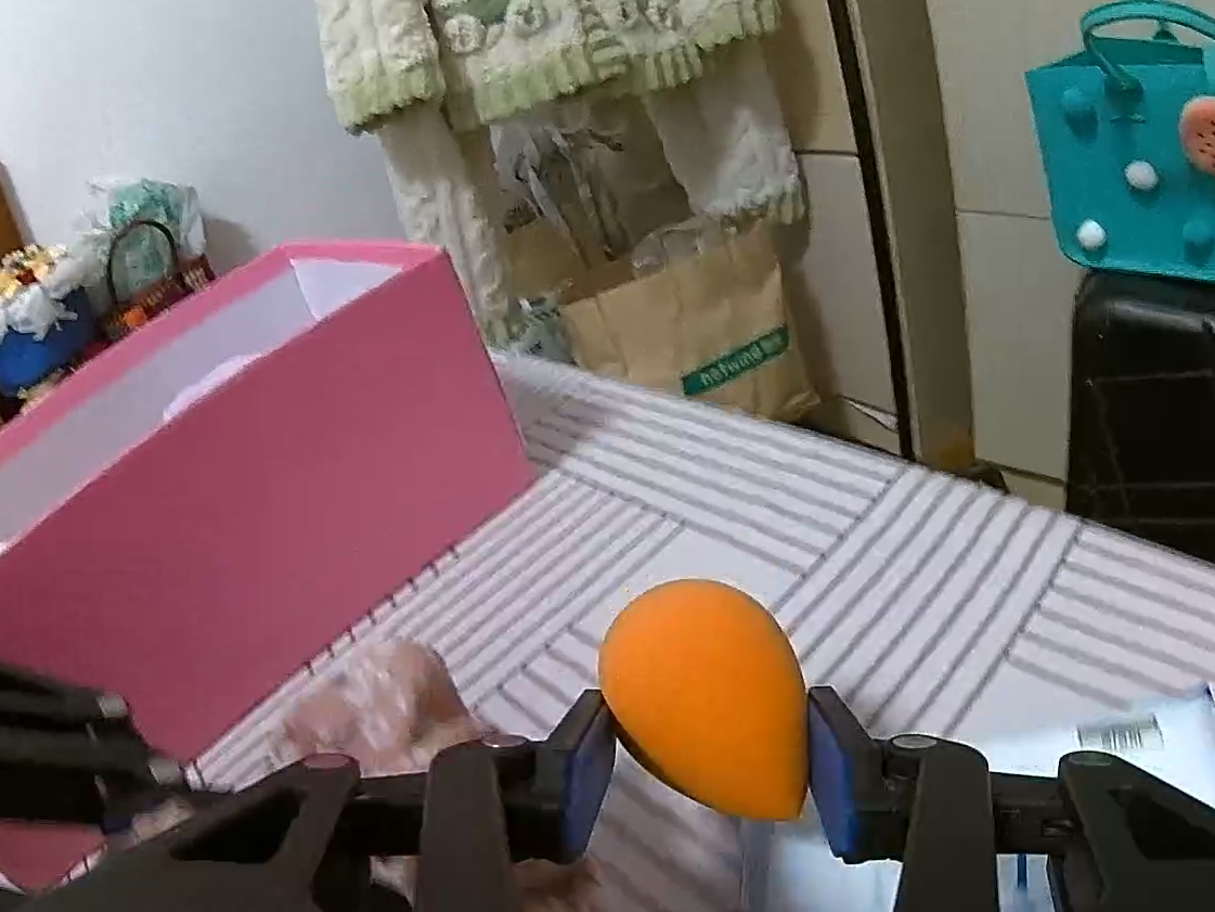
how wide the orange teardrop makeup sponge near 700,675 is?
Probably around 3.7cm.
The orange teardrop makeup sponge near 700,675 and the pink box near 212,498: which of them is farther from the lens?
The pink box, by depth.
